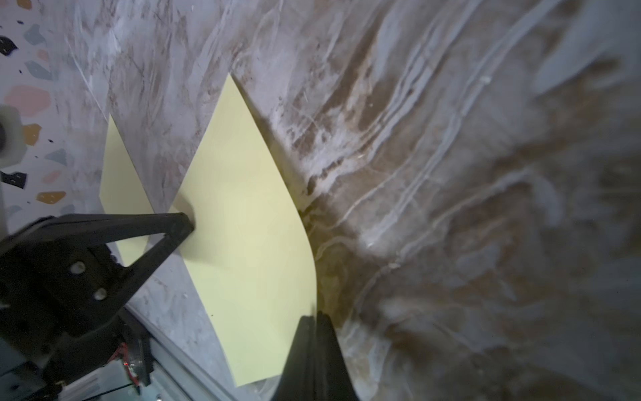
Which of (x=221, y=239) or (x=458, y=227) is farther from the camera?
(x=221, y=239)

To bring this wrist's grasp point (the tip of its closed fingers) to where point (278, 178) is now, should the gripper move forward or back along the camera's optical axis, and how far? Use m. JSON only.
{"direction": "forward", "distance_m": 0.024}

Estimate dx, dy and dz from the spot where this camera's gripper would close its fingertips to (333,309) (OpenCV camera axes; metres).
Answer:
(0.008, 0.000, 0.015)

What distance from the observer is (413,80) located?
78 millimetres

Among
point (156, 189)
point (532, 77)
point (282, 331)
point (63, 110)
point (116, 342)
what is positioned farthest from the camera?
point (63, 110)

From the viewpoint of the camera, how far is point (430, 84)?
0.075 meters

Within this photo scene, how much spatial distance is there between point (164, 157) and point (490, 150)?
225 mm

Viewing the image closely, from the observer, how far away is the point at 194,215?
17.7cm

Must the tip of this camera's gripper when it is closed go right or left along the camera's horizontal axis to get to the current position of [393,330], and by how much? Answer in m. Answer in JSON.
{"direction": "right", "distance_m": 0.032}

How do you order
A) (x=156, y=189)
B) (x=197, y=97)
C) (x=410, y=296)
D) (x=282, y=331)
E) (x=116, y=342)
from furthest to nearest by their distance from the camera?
(x=116, y=342) → (x=156, y=189) → (x=197, y=97) → (x=282, y=331) → (x=410, y=296)

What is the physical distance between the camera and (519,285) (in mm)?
68

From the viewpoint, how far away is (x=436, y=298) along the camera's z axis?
0.271ft

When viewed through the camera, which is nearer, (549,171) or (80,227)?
(549,171)

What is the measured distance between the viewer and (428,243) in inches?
3.22

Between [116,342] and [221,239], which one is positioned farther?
[116,342]

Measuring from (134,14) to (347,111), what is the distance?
23.2cm

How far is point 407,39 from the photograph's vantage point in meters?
0.078

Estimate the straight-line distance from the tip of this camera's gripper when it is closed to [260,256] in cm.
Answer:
5.6

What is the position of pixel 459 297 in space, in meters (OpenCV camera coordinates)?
(0.050, 0.032, 0.078)

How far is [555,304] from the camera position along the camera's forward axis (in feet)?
0.211

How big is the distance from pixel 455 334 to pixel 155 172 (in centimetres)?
24.8

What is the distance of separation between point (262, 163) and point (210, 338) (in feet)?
0.502

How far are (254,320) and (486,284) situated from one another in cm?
13.2

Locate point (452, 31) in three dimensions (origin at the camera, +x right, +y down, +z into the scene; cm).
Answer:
(4.3, -4.9, 7.0)

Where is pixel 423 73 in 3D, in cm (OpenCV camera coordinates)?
(3.6, -4.0, 7.6)

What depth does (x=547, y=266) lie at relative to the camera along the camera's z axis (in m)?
0.064

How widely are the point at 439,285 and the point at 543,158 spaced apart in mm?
48
